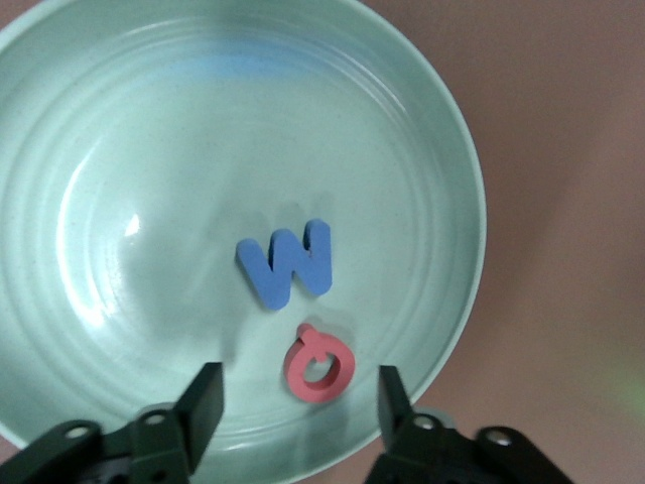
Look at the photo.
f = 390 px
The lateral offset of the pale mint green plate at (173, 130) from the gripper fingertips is 4.5 cm left.
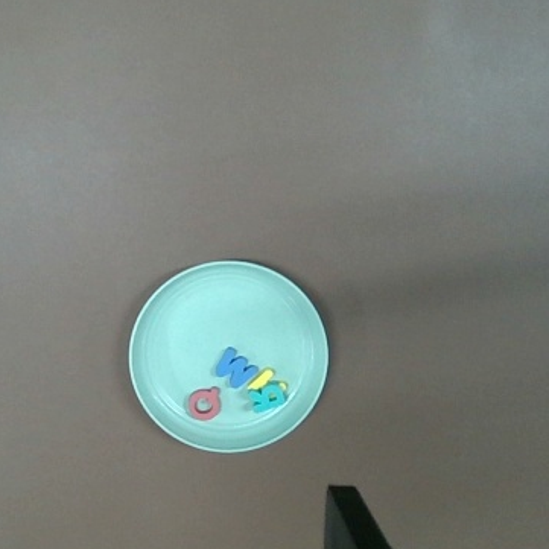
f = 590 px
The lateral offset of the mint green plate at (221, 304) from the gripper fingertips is 4.1 cm right.
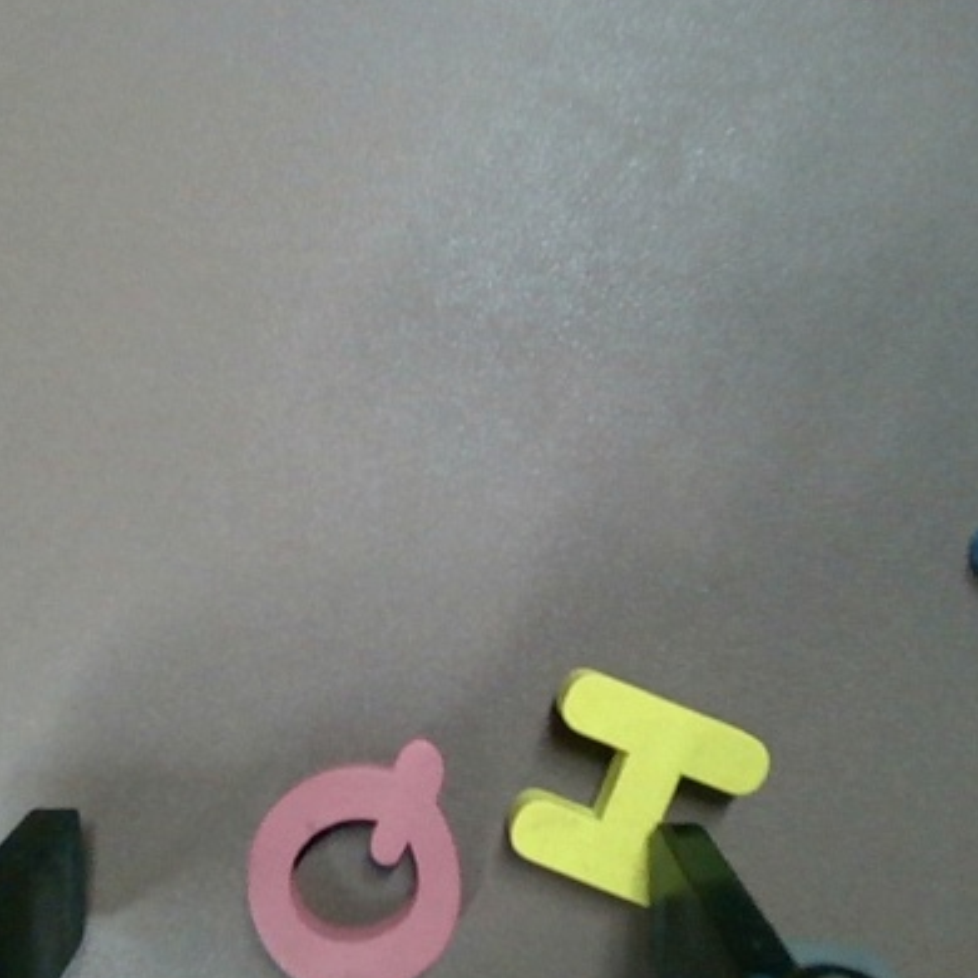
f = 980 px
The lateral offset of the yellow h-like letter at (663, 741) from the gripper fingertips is 4.6 cm right.
